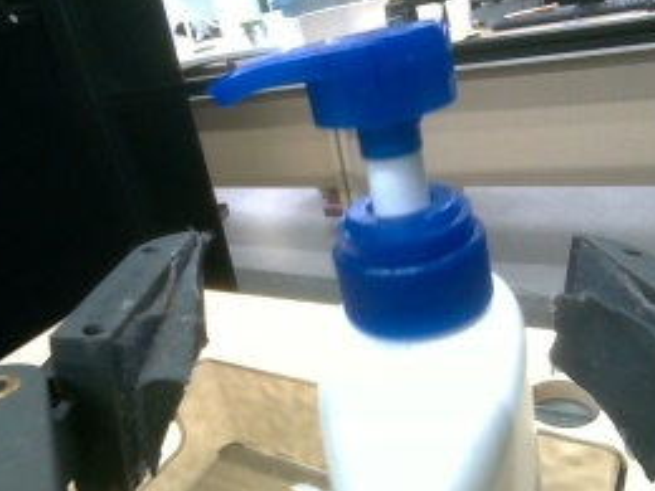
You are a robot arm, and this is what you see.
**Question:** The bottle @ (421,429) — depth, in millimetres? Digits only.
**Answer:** 108

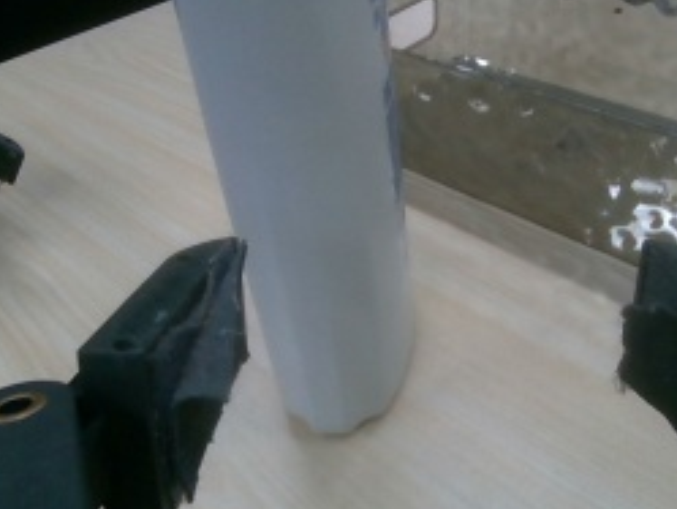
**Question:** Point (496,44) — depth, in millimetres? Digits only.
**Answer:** 426

